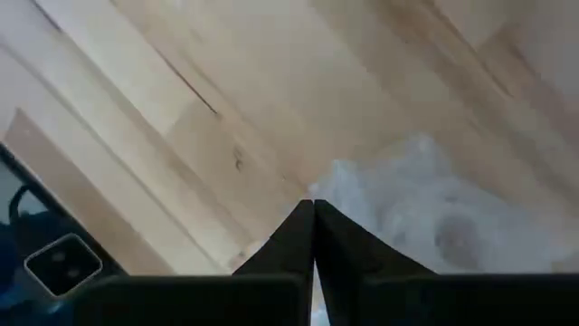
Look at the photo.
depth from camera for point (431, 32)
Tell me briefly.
Estimated at 5.8 inches.

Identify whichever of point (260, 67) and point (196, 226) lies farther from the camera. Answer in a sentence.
The farther one is point (196, 226).

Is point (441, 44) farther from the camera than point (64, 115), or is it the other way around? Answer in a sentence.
I think point (64, 115).

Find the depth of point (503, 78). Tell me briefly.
5.7 inches, roughly.

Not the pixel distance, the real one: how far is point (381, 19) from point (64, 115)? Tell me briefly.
9.4 inches

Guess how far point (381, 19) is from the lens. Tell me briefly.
Looks like 6.0 inches.

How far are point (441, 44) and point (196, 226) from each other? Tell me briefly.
Around 7.8 inches.

